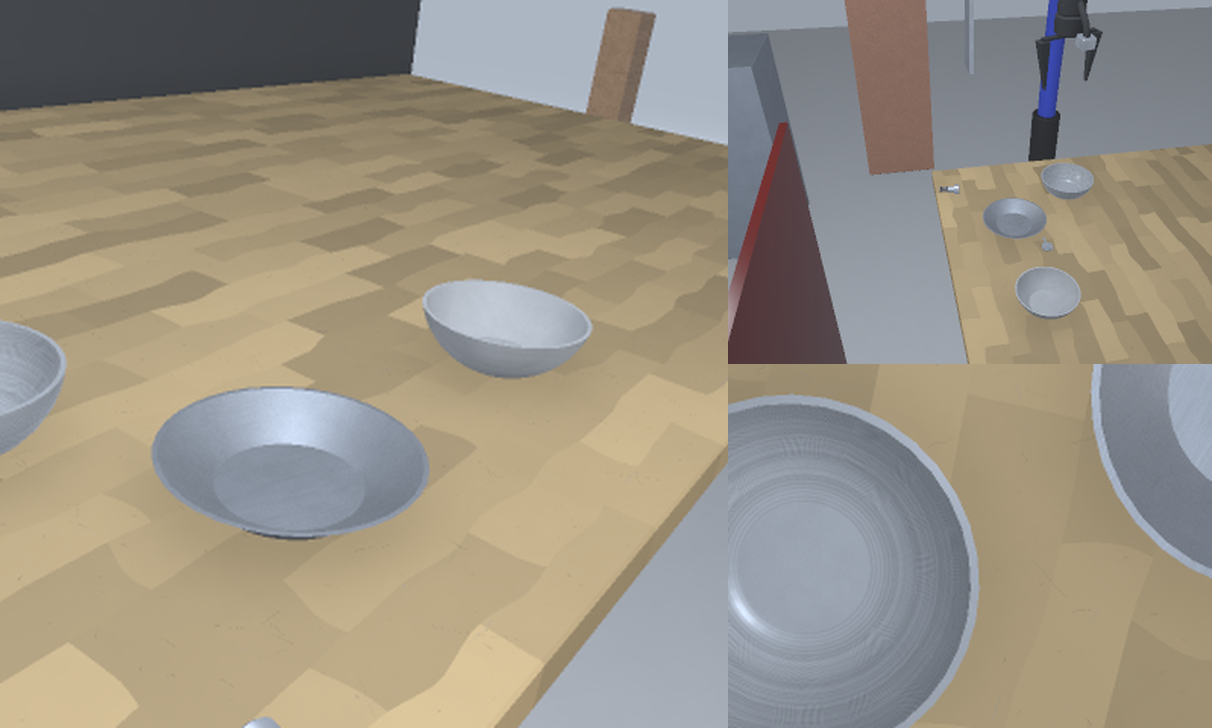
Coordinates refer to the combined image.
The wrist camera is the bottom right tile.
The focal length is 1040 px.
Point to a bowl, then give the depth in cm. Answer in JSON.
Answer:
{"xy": [791, 581], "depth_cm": 40.3}

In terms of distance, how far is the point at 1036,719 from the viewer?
0.418m

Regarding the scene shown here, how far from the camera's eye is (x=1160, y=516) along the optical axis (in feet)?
1.281

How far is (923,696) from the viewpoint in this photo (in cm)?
37.1

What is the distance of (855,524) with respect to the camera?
15.81 inches

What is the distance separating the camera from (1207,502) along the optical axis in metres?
0.403

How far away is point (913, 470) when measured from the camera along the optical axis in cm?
37.3

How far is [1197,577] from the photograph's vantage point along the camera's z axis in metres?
0.415

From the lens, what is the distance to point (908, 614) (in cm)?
39.9
